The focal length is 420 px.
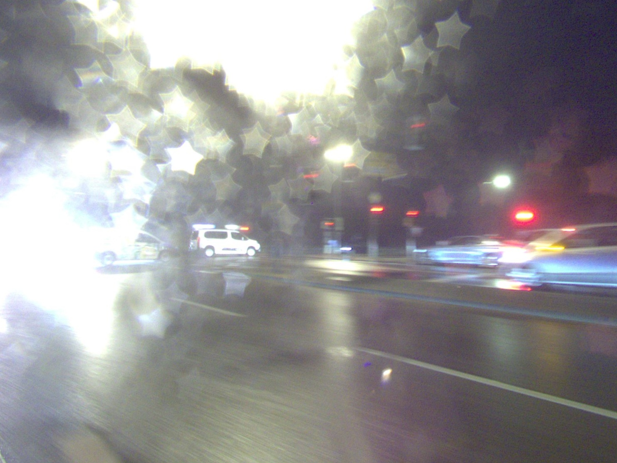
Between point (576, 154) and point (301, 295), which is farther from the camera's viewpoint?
point (576, 154)

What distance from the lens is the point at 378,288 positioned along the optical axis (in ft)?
31.8

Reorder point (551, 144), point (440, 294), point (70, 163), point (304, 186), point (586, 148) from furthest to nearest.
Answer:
1. point (586, 148)
2. point (551, 144)
3. point (304, 186)
4. point (440, 294)
5. point (70, 163)

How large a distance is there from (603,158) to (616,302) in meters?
34.2

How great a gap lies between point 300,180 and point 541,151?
27.5 m

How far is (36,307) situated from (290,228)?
6.99m

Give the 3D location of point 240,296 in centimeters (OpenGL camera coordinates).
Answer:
(-158, -147, -968)

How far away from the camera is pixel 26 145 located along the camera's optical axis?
107 inches

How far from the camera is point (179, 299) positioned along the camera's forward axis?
9486 mm

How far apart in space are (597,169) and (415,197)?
14.0m

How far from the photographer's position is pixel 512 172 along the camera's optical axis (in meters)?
32.7

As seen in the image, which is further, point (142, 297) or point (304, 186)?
point (304, 186)

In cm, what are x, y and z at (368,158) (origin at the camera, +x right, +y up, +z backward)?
(392, 462, -2708)

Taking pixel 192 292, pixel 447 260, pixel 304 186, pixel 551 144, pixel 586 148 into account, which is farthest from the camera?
pixel 586 148

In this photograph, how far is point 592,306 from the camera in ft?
21.8

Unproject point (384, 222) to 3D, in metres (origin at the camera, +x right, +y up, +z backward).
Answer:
(5.09, 0.58, -27.69)

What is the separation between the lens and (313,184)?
13053 millimetres

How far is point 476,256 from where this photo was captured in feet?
58.1

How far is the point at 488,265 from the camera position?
17281 millimetres

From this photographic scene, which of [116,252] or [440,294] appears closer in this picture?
[440,294]

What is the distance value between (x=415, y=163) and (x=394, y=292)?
19.8 metres

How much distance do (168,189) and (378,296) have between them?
4735cm

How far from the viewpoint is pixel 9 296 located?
35.1 feet
